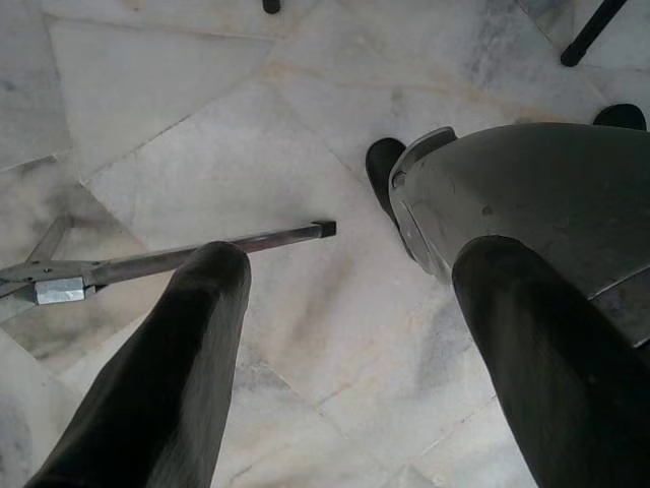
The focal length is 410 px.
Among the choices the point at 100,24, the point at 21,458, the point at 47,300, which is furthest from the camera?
the point at 21,458

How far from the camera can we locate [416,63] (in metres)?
0.558

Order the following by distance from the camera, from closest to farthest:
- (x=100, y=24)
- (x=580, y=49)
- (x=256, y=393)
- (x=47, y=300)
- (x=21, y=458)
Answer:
(x=47, y=300) < (x=580, y=49) < (x=100, y=24) < (x=256, y=393) < (x=21, y=458)

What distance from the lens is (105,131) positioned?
597 mm

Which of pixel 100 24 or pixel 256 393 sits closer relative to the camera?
pixel 100 24

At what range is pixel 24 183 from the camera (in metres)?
0.623

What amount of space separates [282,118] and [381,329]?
1.164 ft

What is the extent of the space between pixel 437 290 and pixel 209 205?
371 mm

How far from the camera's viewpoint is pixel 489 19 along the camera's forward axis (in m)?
0.542

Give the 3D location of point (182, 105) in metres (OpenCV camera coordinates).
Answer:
(-0.208, -0.202, 0.583)

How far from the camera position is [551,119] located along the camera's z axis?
56.2 cm

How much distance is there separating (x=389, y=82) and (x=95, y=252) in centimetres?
52.1

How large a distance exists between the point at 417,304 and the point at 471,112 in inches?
11.52

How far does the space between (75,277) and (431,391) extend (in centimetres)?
54.2

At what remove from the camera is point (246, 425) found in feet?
2.259

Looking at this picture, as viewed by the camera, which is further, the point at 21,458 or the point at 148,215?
the point at 21,458

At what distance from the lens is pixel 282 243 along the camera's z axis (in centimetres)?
52.7

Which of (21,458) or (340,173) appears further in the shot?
(21,458)

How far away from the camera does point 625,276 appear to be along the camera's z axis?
0.094m

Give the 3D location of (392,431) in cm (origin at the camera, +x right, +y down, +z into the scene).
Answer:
(11.3, 31.4, 67.3)

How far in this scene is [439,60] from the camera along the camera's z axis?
55.6 cm

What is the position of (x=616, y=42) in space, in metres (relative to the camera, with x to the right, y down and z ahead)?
(0.390, -0.270, 0.535)

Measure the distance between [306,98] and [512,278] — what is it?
0.544 metres
